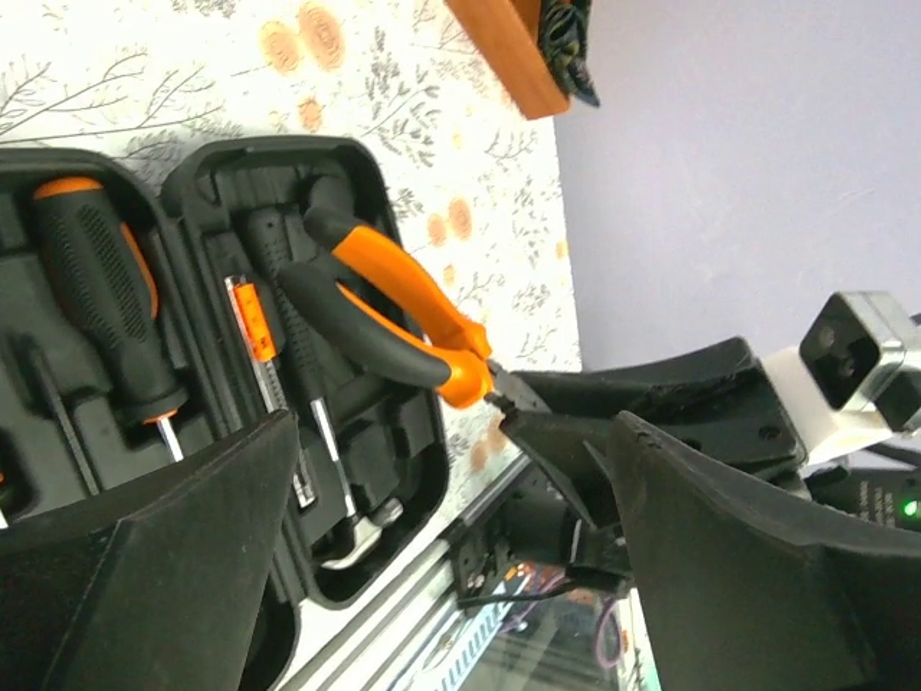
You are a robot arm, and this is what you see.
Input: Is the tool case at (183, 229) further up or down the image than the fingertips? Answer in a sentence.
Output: In the image, the tool case at (183, 229) appears further up.
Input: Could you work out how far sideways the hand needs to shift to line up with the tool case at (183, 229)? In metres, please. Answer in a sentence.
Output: The left-right offset of the tool case at (183, 229) with respect to the end effector is 0.116 m left.
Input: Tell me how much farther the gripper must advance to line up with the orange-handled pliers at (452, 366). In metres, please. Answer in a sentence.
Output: The approach-axis offset between the TCP and the orange-handled pliers at (452, 366) is 0.049 m.
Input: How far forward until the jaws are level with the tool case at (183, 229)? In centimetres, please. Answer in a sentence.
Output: The forward offset of the tool case at (183, 229) from the gripper's fingertips along the gripper's axis is 11.2 cm.
